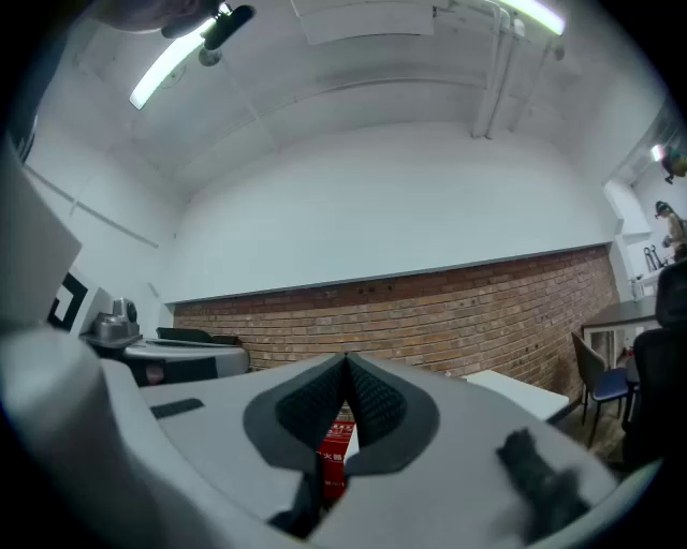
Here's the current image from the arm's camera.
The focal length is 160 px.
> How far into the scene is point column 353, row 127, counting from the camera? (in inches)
I'd say 58.5 in.
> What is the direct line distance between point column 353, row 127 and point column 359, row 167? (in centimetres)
80.7 cm
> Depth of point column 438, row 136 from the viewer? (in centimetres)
Approximately 122.1 cm.
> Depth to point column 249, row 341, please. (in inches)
It's about 45.1 in away.
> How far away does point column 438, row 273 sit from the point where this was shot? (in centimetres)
Maybe 99.3 cm.
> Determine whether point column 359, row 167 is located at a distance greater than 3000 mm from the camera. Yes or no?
no
